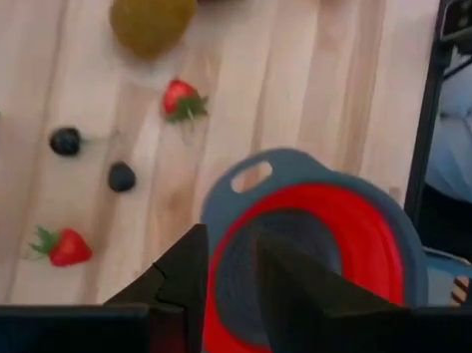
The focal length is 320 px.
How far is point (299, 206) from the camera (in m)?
0.30
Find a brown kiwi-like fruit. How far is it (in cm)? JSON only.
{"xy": [150, 21], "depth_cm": 24.3}
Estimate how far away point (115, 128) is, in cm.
28.4
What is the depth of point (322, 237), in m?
0.32
